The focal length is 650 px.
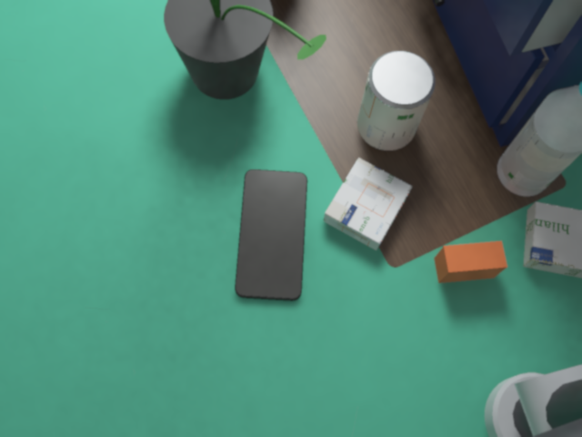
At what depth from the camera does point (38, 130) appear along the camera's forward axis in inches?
31.68

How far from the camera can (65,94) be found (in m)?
0.823

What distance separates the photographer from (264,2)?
746 millimetres

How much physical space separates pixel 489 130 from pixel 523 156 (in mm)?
102

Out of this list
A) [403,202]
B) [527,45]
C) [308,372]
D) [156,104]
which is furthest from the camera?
[156,104]

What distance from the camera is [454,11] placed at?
0.815 m

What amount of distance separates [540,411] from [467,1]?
469mm

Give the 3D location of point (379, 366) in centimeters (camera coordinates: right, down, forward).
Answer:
(9.7, 16.2, 71.8)

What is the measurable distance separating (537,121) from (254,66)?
1.059 ft

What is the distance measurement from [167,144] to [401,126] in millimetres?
284

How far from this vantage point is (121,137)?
0.805 meters

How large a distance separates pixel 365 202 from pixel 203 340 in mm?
240

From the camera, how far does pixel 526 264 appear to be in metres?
0.753

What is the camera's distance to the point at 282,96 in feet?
2.729

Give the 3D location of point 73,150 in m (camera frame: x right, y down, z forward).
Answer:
(-0.266, -0.083, 0.797)

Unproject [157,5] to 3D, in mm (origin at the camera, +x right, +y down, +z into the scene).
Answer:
(-178, -285, 874)

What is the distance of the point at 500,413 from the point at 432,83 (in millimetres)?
356

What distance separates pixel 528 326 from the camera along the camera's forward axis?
0.738m

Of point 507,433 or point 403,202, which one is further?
point 403,202

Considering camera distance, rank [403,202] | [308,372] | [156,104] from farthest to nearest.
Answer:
[156,104]
[403,202]
[308,372]

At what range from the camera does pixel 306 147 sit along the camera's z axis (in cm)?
80.8

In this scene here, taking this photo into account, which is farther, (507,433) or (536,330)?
(536,330)

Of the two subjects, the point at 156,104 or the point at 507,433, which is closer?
the point at 507,433
